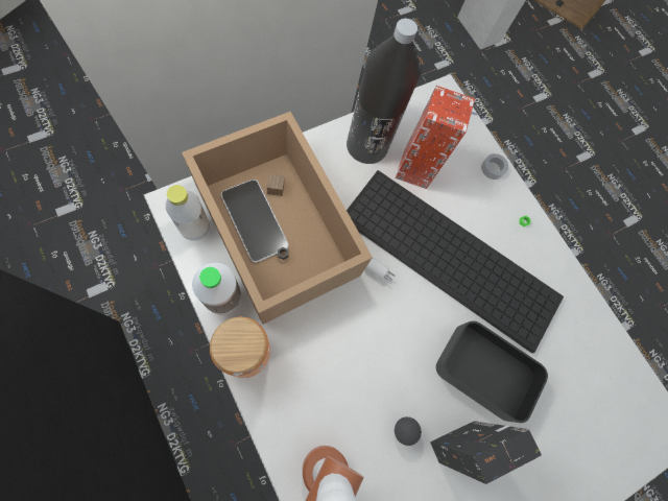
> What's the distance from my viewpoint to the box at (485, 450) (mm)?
577 mm.
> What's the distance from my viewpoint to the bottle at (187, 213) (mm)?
708 mm.
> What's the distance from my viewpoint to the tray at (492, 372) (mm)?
790 mm.
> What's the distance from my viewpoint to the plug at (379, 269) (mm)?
797 mm.
